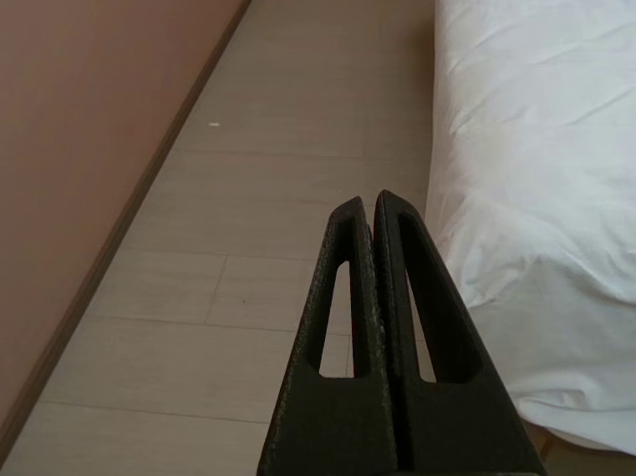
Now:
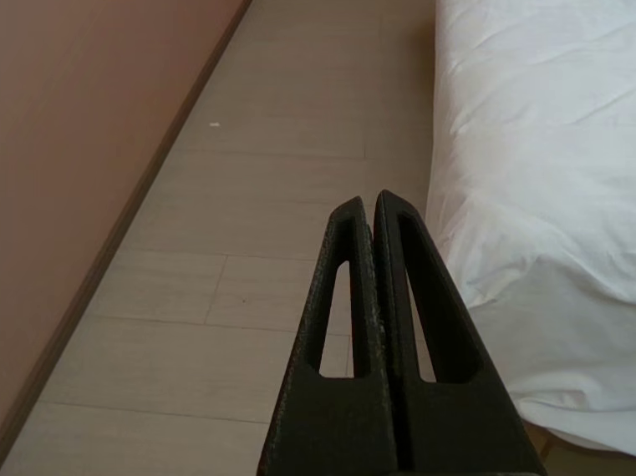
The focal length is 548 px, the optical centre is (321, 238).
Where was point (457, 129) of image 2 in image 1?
[456, 128]
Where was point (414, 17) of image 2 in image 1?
[415, 17]
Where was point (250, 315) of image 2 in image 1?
[250, 315]
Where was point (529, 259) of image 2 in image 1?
[528, 259]
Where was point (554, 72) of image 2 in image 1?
[553, 71]
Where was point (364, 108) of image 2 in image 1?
[364, 108]
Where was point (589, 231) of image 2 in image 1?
[588, 231]
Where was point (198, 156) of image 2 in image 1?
[198, 156]
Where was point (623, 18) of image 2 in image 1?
[622, 18]
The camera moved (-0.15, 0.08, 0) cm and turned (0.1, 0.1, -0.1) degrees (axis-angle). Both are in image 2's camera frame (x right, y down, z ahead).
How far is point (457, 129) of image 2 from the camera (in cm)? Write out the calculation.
Match in image 1: (456, 128)
Lens distortion: small
Without the rotation = (456, 128) rotated by (-0.1, -0.1, 0.1) degrees = (455, 129)
Disparity in x = 455 - 457 = -2 px, too small to triangulate
Estimated depth ≈ 64.1 cm
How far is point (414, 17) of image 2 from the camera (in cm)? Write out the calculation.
Match in image 1: (415, 17)
Lens distortion: small
Without the rotation = (415, 17) rotated by (-0.1, -0.1, 0.1) degrees = (414, 18)
Disparity in y = 18 - 17 = 1 px, too small to triangulate
Estimated depth ≈ 225.3 cm
